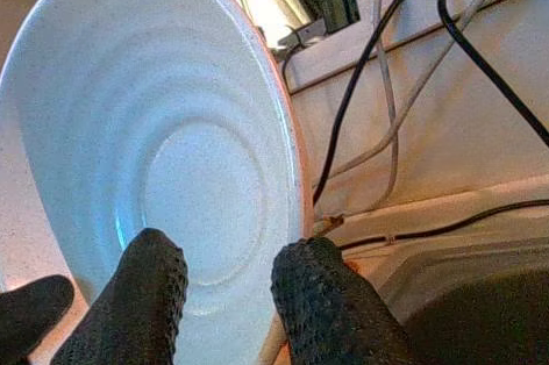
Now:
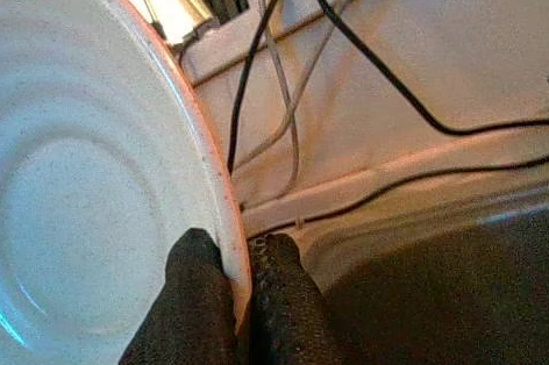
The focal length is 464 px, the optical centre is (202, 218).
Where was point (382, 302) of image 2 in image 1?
[475, 331]
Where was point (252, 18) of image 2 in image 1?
[364, 28]
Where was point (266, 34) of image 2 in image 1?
[378, 45]
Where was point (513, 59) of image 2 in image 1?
out of view
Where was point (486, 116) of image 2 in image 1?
out of view
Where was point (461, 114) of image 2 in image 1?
out of view
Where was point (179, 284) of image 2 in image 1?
on the gripper
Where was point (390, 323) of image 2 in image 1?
[482, 354]
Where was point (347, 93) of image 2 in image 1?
[457, 110]
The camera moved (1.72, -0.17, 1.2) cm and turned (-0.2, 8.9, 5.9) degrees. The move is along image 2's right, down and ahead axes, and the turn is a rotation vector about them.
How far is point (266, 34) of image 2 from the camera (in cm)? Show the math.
Same point in image 1: (378, 45)
Lens distortion: small
With the camera's turn undone = (378, 45) rotated by (0.2, -8.9, -5.9) degrees = (282, 38)
Shift in x = 282 - 266 = 16 px
Pixels from centre = 282 - 202 = 80 px
Depth = (focal length · move right - pixels from centre · move ahead) / shift = (464 · 1.72 - 80 · 1.2) / 16 = (798.08 - 96) / 16 = 702.08 / 16 = 43.9 cm
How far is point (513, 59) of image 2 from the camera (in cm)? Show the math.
Same point in image 1: out of view, so can't triangulate
Depth by eye ≈ 38.9 cm
